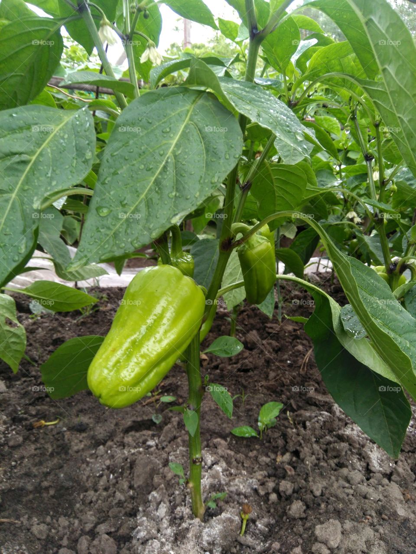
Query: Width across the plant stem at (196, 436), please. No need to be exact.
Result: 10 mm
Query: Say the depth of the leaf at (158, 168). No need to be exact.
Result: 286 mm
